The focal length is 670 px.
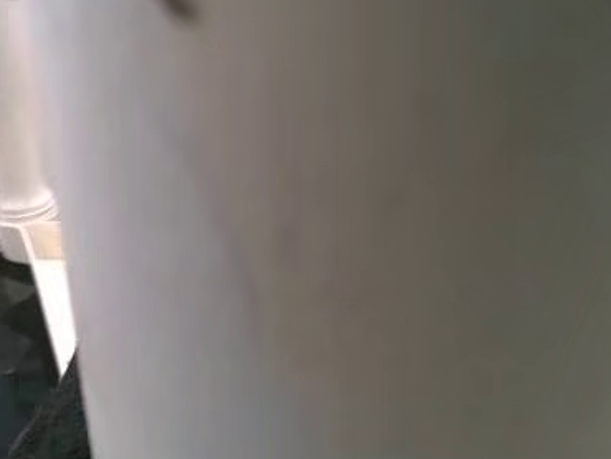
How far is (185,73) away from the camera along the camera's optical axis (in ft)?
0.151

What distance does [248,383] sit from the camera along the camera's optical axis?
2.04 inches

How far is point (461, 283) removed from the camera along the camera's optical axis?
0.049 meters

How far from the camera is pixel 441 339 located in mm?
51

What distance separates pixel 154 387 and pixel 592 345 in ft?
0.113

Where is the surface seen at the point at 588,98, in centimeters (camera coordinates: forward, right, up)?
(4.6, 1.8, 0.8)

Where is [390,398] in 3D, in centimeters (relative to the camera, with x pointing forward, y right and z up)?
(5.2, 0.6, -1.3)

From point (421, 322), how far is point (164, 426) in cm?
2.4

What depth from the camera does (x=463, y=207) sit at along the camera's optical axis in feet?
0.155

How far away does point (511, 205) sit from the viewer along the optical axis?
0.047m

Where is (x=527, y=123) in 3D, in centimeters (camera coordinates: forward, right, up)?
(4.5, 1.4, 0.7)

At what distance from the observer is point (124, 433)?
59 millimetres

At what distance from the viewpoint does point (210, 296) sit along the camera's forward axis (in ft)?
0.164

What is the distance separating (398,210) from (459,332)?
0.035ft

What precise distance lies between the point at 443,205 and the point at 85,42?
29 mm

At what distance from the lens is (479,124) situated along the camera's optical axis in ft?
0.148
